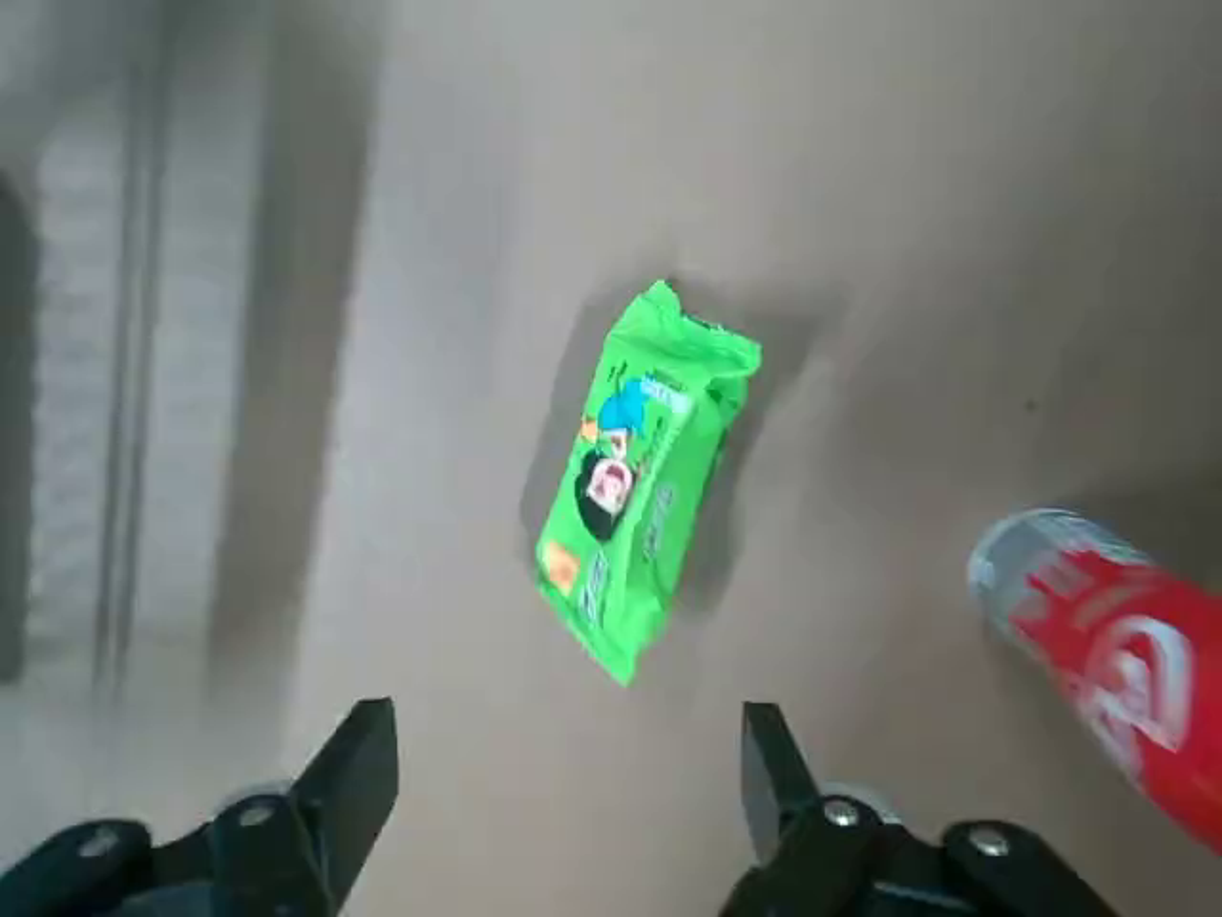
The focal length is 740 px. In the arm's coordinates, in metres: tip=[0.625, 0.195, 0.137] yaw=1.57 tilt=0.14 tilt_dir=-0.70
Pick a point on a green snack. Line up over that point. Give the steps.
Green snack: pixel (642, 478)
Spot straight below the gripper: (612, 570)
Error right in the image ≈ 0.010 m
Error up in the image ≈ 0.031 m
Image right, in the arm's axes = (cos(yaw), sin(yaw)) = (cos(1.57), sin(1.57)) = (0.001, 1.000)
Image up, in the arm's axes = (-sin(yaw), cos(yaw)) = (-1.000, 0.001)
Move = error right * image right + error up * image up = 0.010 * (0.001, 1.000) + 0.031 * (-1.000, 0.001) = (-0.031, 0.010) m
Target = tip + move = (0.625, 0.195) + (-0.031, 0.010) = (0.594, 0.205) m
Length of the move = sqrt((-0.031)^2 + 0.010^2) = 0.033 m
Lined up already (within 0.02 m)? 0.033 >= 0.02, so no
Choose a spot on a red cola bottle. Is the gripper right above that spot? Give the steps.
Red cola bottle: pixel (1108, 660)
Spot straight below the gripper: (612, 570)
Error right in the image ≈ 0.139 m
Error up in the image ≈ -0.011 m
Image right, in the arm's axes = (cos(yaw), sin(yaw)) = (cos(1.57), sin(1.57)) = (0.001, 1.000)
Image up, in the arm's axes = (-sin(yaw), cos(yaw)) = (-1.000, 0.001)
Move = error right * image right + error up * image up = 0.139 * (0.001, 1.000) + (-0.011) * (-1.000, 0.001) = (0.011, 0.139) m
Target = tip + move = (0.625, 0.195) + (0.011, 0.139) = (0.636, 0.334) m
Length of the move = sqrt(0.011^2 + 0.139^2) = 0.139 m
Lined up (within 0.02 m)? 0.139 >= 0.02, so no
